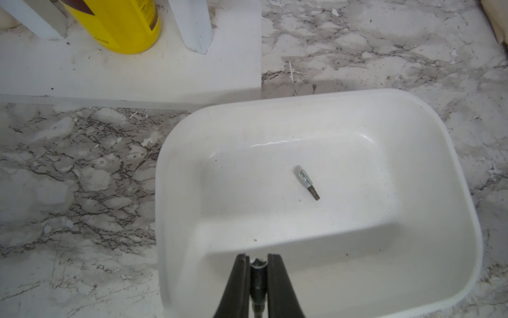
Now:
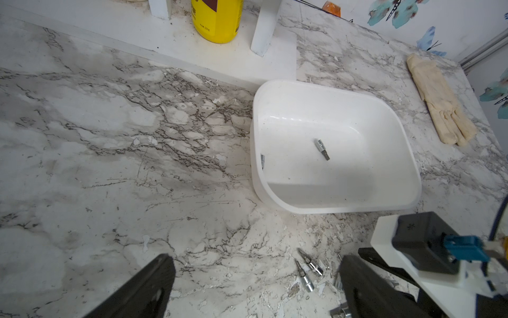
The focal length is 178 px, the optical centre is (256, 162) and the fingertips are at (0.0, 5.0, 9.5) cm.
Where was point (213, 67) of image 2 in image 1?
[131, 97]
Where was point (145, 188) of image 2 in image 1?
[63, 290]
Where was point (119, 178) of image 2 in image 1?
[31, 283]
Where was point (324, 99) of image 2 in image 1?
[297, 111]
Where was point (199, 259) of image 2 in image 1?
out of view
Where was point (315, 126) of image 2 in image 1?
[298, 144]
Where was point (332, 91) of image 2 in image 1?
[305, 101]
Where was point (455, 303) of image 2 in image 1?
out of view
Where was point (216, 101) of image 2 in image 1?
[147, 143]
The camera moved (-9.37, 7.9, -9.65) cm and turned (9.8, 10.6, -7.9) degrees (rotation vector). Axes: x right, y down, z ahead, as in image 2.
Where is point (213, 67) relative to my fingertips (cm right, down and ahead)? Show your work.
Match in image 1: (131, 97)
Lens distortion: small
Corrected for the turn = (131, 97) rotated by (-9.8, -10.6, 7.9) degrees = (94, 102)
Parallax in x = 94 − 213 = -119 px
Pixels from centre = 94 − 256 = -162 px
Depth = (focal length × move right − pixels from centre × move ahead) / parallax = (178 × (-9.37) − (-162) × (-9.65)) / (-119) = (-1667.86 − 1563.3) / (-119) = -3231.16 / (-119) = 27.2 cm
Right of the camera ≈ -6.5 cm
Down from the camera ≈ -13.4 cm
From the fingertips = (right, down, depth) − fingertips = (-6.5, -13.4, 27.2) − (0.0, 5.0, 9.5) = (-6.5, -18.4, 17.7) cm
Is that point where the fingertips would close? no
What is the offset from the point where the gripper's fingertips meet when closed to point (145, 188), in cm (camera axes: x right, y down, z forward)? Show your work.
Match in image 1: (63, 290)
Lens distortion: small
Corrected for the turn = (63, 290) rotated by (-9.8, -10.6, 7.9) degrees = (-108, 351)
Parallax in x = -108 − 145 = -253 px
Pixels from centre = -108 − 256 = -364 px
Depth = (focal length × move right − pixels from centre × move ahead) / parallax = (178 × (-9.37) − (-364) × (-9.65)) / (-253) = (-1667.86 − 3512.6) / (-253) = -5180.46 / (-253) = 20.5 cm
Right of the camera ≈ -12.7 cm
Down from the camera ≈ 2.8 cm
From the fingertips = (right, down, depth) − fingertips = (-12.7, 2.8, 20.5) − (0.0, 5.0, 9.5) = (-12.7, -2.2, 11.0) cm
Is that point where the fingertips would close? no
